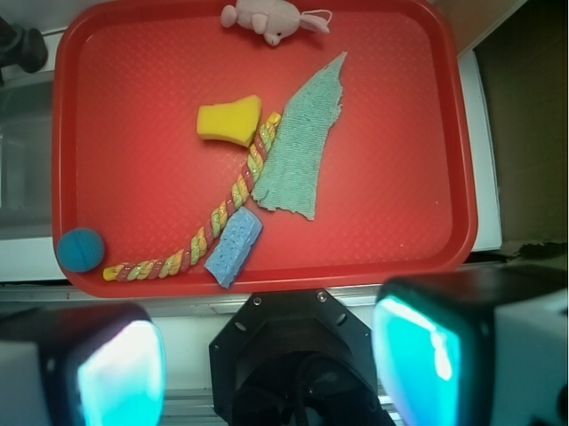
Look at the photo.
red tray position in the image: (427, 134)
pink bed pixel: not in this picture
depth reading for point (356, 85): 11.7 inches
